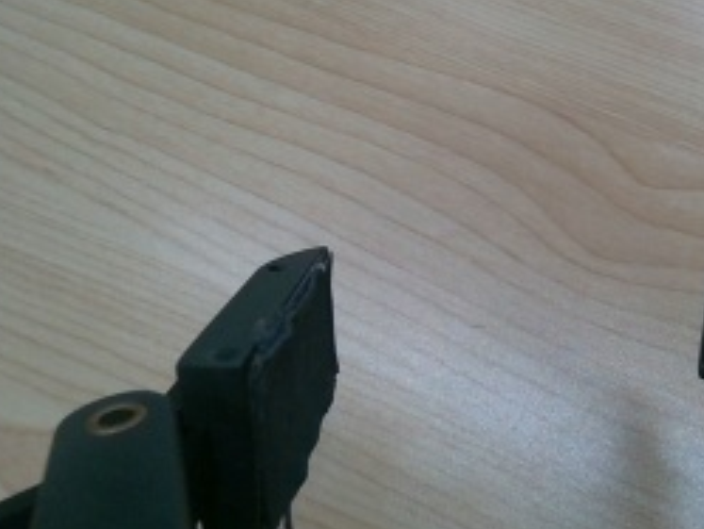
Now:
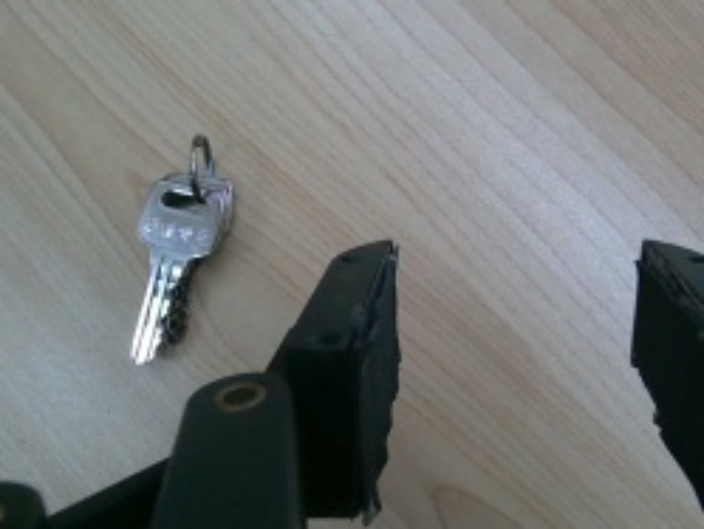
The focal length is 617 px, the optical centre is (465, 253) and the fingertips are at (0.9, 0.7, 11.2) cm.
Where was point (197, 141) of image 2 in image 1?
out of view
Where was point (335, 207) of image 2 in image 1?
[42, 252]
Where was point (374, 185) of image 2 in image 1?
[89, 216]
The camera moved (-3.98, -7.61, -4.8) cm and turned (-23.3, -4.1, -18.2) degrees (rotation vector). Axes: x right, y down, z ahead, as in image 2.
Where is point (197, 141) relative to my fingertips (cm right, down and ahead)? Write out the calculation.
Same point in image 1: out of view, so can't triangulate
Estimated depth ≈ 18.7 cm
Right of the camera = (x − centre x) × depth ÷ focal length = (197 − 465) × 18.7 ÷ 617 = -8.1 cm
Down from the camera = (y − centre y) × depth ÷ focal length = (141 − 253) × 18.7 ÷ 617 = -3.4 cm
From the fingertips = (right, down, depth) − fingertips = (-8.1, -3.4, 18.7) − (0.9, 0.7, 11.2) = (-9.0, -4.1, 7.5) cm
Between the fingers? no
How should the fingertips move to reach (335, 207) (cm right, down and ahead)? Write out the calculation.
Same point in image 1: (42, 252)
Lens distortion: small
With the camera's turn undone = (42, 252) rotated by (23.3, 4.1, 18.2) degrees = (117, -147)
Disparity in y = -147 − 207 = -354 px
Pixels from centre = -147 − 253 = -400 px
Depth = (focal length × move down − pixels from centre × move ahead) ÷ disparity = (617 × (-7.61) − (-400) × (-4.8)) ÷ (-354) = (-4695.37 − 1920) ÷ (-354) = -6615.37 ÷ (-354) = 18.7 cm
Right of the camera = (x − centre x) × depth ÷ focal length = (335 − 465) × 18.7 ÷ 617 = -3.9 cm
Down from the camera = (y − centre y) × depth ÷ focal length = (207 − 253) × 18.7 ÷ 617 = -1.4 cm
From the fingertips = (right, down, depth) − fingertips = (-3.9, -1.4, 18.7) − (0.9, 0.7, 11.2) = (-4.8, -2.1, 7.5) cm
Between the fingers? no
